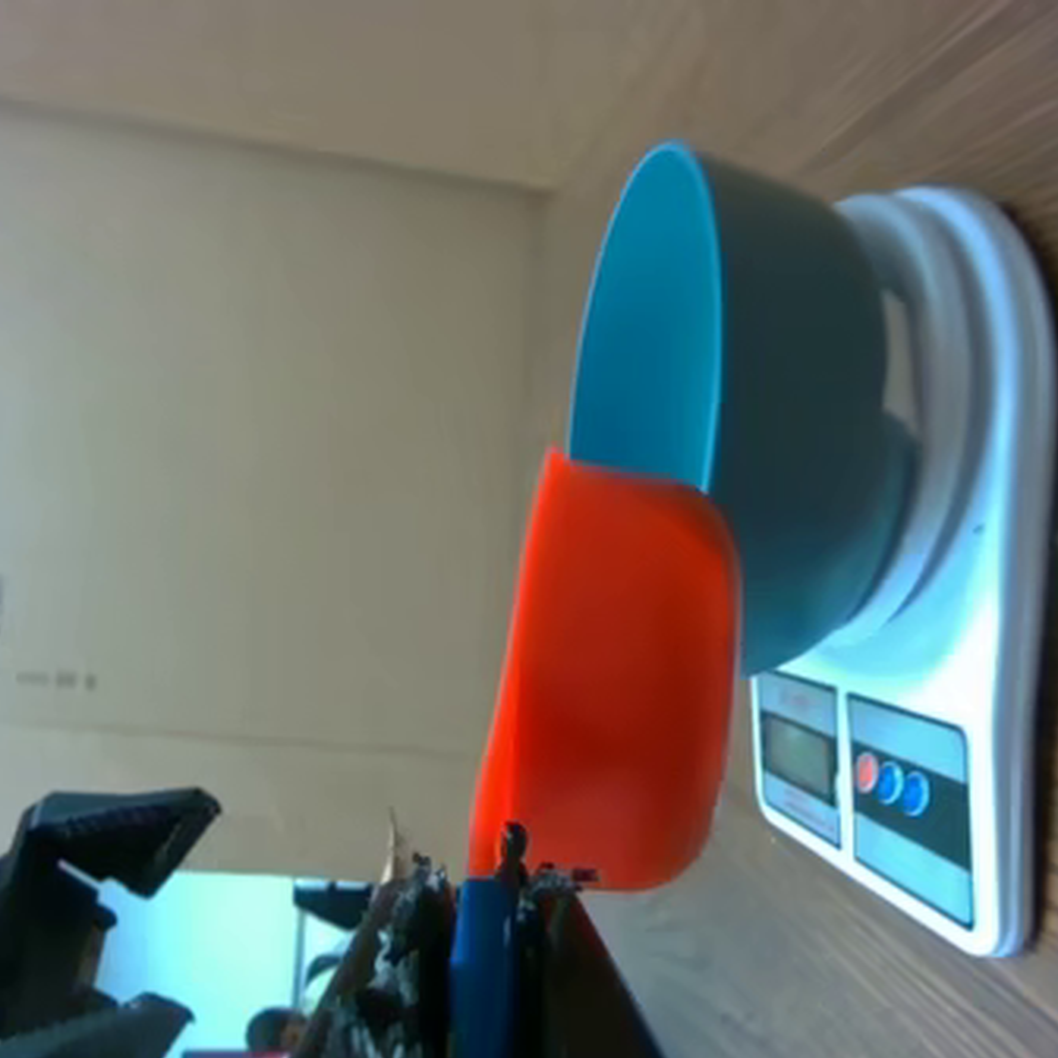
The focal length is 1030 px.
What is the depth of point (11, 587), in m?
1.044
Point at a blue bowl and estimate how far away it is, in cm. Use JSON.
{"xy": [732, 351], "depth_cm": 23.6}
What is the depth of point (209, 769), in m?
1.107
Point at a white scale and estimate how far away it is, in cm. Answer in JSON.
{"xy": [892, 719], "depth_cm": 30.5}
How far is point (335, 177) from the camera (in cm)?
104.2
